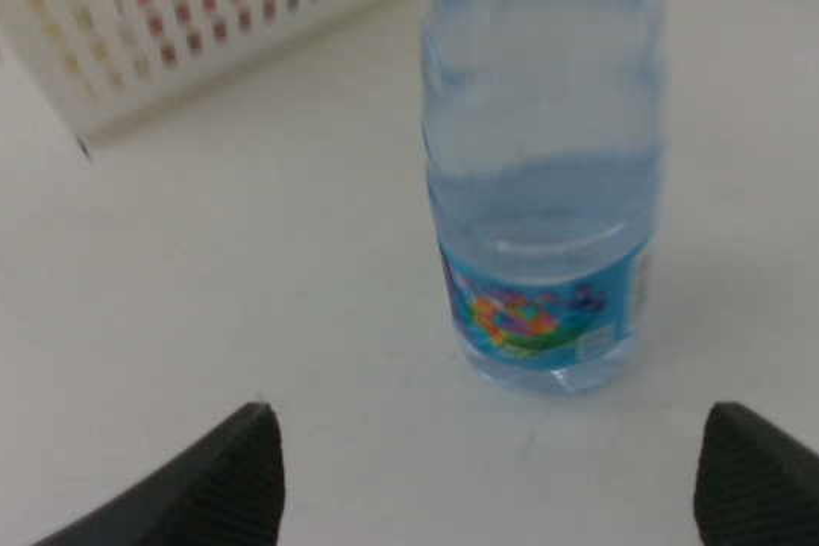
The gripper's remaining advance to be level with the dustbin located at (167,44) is 0.288m.
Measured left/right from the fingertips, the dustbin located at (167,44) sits 0.161m to the left.
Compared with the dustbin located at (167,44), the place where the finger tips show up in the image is lower.
